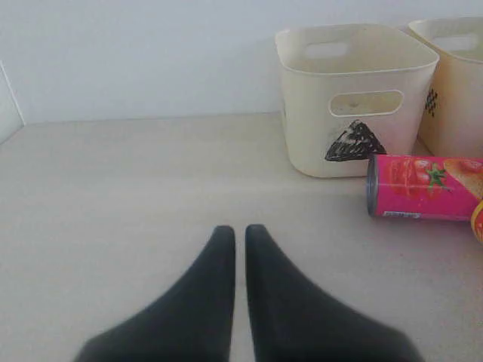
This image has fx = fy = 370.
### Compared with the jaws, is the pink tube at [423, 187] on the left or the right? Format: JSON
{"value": "right"}

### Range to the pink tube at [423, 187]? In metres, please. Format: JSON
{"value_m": 0.360}

